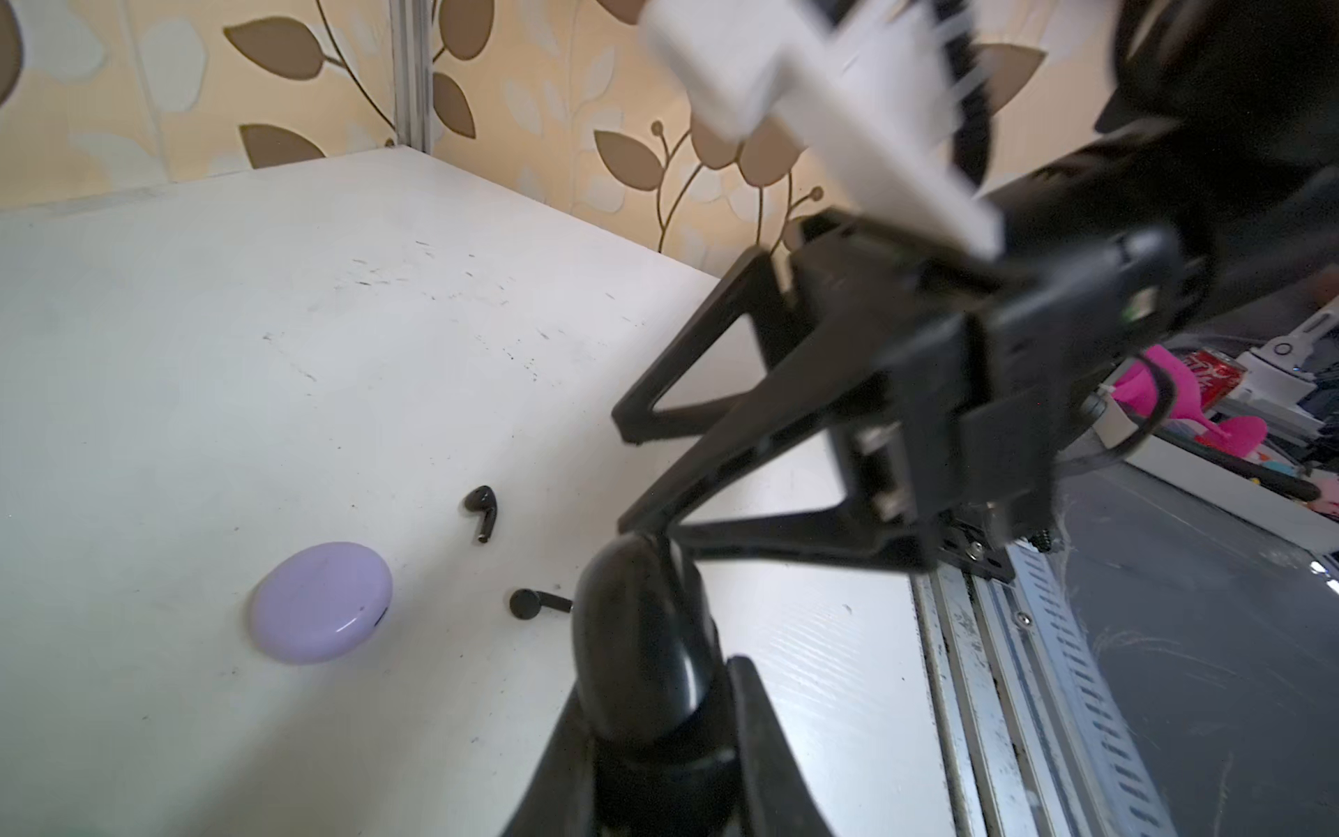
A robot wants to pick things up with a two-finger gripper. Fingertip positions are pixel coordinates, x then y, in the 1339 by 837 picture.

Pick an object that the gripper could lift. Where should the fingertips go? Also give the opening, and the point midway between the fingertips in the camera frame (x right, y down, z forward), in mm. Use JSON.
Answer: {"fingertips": [[222, 655], [416, 573]], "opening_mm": 72, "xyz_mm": [-152, 80, 208]}

